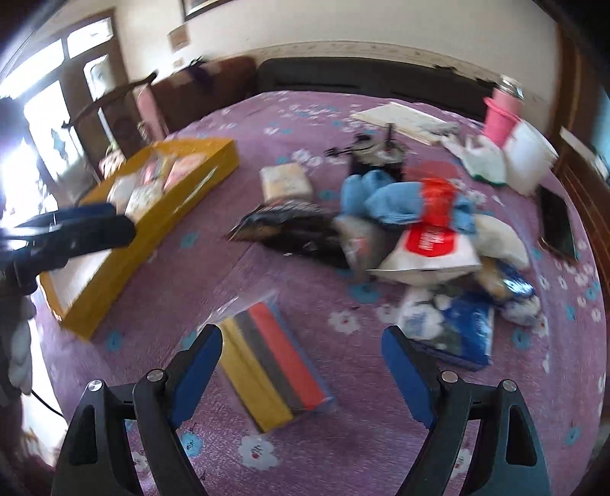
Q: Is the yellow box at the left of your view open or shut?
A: It's open.
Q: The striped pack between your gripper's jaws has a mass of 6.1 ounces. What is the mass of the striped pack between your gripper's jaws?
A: The striped pack has a mass of 6.1 ounces.
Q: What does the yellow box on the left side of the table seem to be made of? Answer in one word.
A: Cardboard
Q: what depth is the black packet at 293,229 at
Answer in cm.
A: about 17.4 cm
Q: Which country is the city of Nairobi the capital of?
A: Nairobi is the capital of Kenya.
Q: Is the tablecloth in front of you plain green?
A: No, it's purple with flowers.
Q: How far are point 225,270 and the red-white bag at 430,248 from each other? Answer in cm.
A: about 16.7 cm
